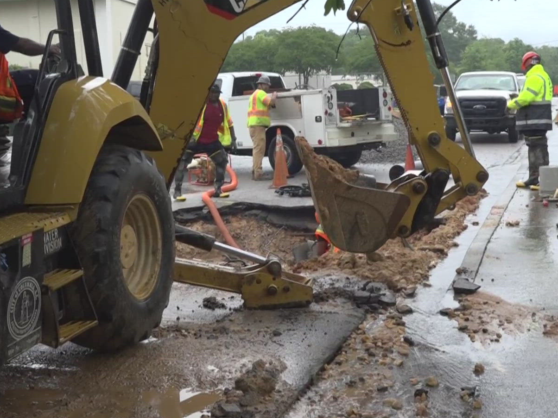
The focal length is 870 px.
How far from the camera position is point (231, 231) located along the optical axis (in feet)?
35.3

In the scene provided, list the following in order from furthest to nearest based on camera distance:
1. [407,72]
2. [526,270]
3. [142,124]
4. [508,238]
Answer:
[508,238], [526,270], [407,72], [142,124]

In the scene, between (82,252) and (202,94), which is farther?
(202,94)

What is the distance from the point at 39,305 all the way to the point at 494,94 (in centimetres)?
2185

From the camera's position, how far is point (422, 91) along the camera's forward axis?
717 centimetres

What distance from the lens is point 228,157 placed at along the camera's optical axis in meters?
15.8

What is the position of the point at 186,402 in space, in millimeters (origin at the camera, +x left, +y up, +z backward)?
(533, -1108, -4961)

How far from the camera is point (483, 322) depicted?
22.0ft

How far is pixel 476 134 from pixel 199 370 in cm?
2411

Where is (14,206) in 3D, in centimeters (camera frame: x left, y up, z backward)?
(146, 1, -476)

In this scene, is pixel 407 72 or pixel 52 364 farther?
pixel 407 72

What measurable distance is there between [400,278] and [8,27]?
14.5 feet

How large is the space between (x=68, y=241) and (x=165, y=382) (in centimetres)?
104

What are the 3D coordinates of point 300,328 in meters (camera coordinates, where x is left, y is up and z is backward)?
(-0.16, -0.89, -6.44)

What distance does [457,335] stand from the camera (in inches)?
253

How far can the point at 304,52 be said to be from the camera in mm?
44126

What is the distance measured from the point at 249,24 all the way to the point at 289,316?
2.28 m

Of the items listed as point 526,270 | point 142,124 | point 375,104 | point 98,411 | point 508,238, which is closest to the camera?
point 98,411

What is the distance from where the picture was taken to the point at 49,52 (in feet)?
17.3

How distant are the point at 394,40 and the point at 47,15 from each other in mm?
2930

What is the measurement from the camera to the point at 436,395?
5.15 m

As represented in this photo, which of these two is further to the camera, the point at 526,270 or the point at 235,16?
the point at 526,270

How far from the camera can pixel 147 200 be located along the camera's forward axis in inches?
229
